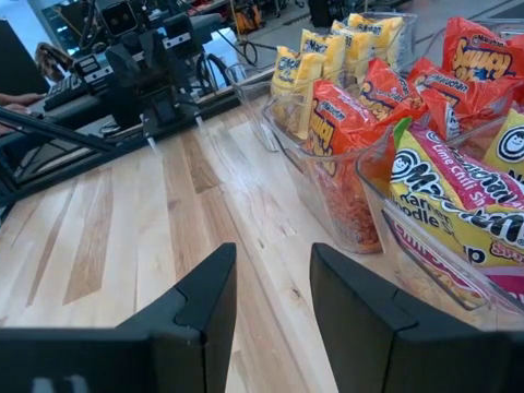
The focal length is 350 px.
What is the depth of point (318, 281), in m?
0.098
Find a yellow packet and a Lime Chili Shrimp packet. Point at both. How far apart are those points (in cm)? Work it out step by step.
Yellow packet: at (328, 45), depth ≈ 47.9 cm
Lime Chili Shrimp packet: at (516, 234), depth ≈ 14.1 cm
Gap in the image plane ≈ 22.5 cm
Depth gap = 47.9 - 14.1 = 33.8 cm
Total distance = sqrt(gap in the image plane^2 + depth gap^2) = sqrt(22.5^2 + 33.8^2) = 40.6 cm
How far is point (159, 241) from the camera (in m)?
0.415
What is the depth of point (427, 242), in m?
0.178
